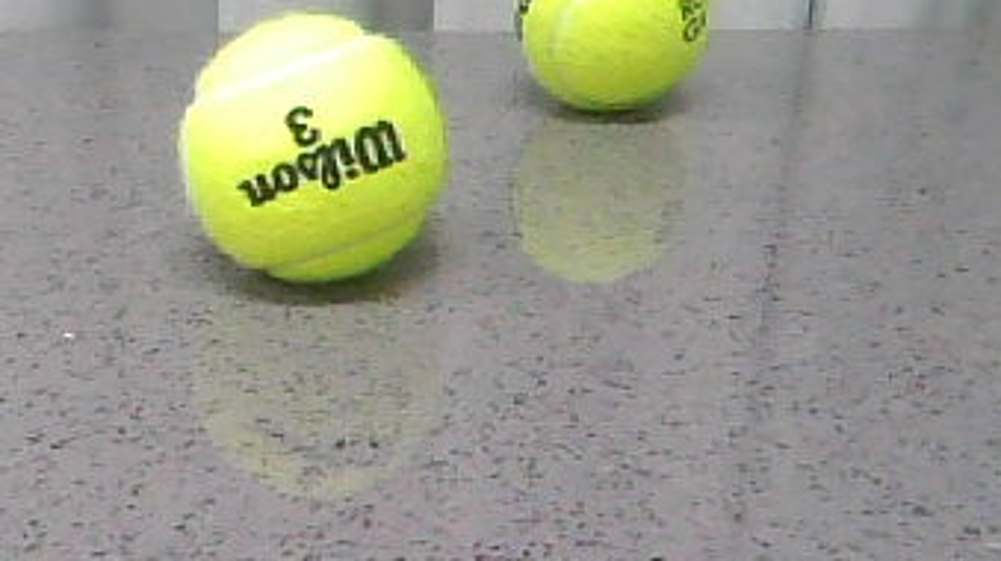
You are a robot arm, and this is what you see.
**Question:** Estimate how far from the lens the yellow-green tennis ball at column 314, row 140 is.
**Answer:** 36.3 centimetres

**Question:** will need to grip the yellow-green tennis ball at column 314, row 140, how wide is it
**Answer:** 6.9 centimetres

